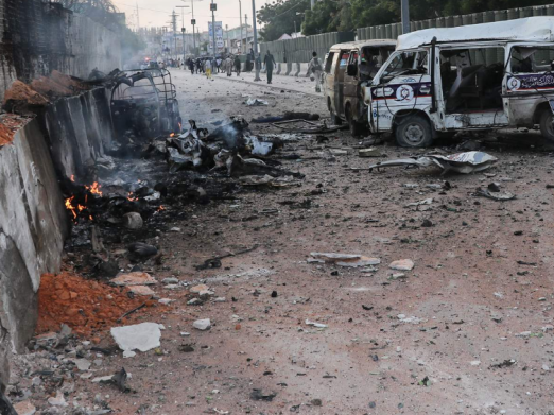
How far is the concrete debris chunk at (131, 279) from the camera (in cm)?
637.5
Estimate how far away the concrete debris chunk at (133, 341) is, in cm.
492.6
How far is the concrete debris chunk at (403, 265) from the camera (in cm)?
644.1
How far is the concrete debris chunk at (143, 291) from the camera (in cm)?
603.1
